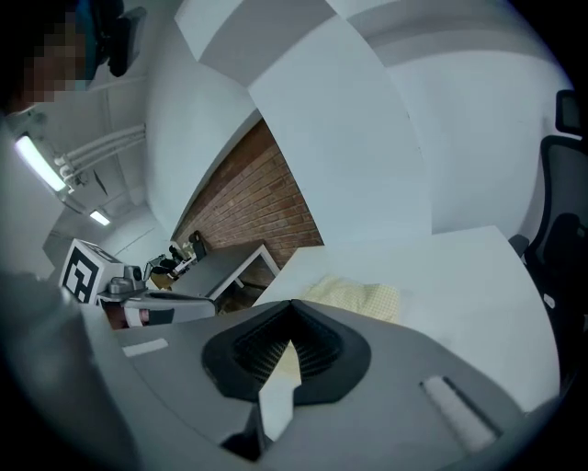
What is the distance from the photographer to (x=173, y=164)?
40.88 inches

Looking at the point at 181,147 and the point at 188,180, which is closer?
the point at 181,147

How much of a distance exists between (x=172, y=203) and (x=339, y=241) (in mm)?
2241

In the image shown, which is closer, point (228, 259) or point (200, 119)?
point (200, 119)

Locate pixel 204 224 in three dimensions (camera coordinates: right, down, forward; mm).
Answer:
(-1170, -114, 1650)

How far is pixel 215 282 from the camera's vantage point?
2.726 ft

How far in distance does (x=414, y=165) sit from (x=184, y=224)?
9.911 ft

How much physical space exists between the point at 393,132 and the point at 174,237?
4925 mm

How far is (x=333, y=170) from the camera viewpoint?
0.421 metres

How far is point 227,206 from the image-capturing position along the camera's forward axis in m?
1.174

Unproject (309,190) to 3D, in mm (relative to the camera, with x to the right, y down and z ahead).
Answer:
(60, -158, 509)

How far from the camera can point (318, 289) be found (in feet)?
1.316

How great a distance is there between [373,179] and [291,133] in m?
0.308

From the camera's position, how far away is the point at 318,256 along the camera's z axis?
1.859ft

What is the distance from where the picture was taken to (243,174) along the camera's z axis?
885 millimetres

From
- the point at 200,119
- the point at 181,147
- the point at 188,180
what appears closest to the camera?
the point at 200,119

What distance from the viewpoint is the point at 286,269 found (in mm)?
586

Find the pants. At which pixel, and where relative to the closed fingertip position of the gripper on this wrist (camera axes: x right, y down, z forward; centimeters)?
[354,297], offset (16.0, 10.9, 20.6)
